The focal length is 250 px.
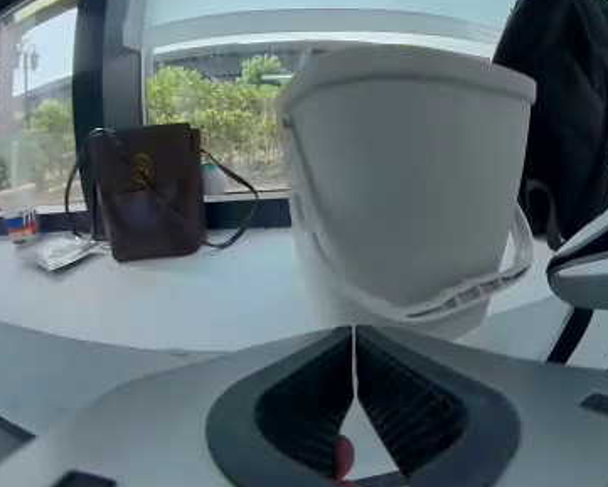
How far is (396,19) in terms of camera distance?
1.153ft

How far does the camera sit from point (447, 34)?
13.97 inches

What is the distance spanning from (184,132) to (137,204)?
0.121 metres

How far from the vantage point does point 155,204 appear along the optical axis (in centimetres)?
33.8

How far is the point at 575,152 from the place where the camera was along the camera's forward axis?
25.7 cm

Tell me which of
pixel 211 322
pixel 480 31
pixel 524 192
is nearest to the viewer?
pixel 211 322

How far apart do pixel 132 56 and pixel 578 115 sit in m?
0.812

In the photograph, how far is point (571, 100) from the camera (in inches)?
9.29

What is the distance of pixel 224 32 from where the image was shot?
14.67 inches

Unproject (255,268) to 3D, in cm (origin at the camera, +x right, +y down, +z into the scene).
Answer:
(-6.2, 3.2, 32.6)

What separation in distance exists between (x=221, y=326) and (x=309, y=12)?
1.692 feet

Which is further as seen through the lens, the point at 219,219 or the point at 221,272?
the point at 219,219

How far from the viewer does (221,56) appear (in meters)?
0.406

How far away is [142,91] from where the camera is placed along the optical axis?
418mm

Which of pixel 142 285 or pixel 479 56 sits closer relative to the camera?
pixel 142 285

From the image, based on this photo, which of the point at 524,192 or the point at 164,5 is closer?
the point at 524,192

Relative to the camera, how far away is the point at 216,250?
1.239 feet

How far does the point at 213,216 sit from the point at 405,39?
501 millimetres

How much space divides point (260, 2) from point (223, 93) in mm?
189

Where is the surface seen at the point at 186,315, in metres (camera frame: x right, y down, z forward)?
(-0.115, 0.072, 0.246)

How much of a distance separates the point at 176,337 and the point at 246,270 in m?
0.124

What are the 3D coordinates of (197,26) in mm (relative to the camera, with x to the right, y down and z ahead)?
(-218, -394, 366)

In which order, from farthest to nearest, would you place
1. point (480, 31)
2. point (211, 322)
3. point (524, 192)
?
point (480, 31), point (524, 192), point (211, 322)
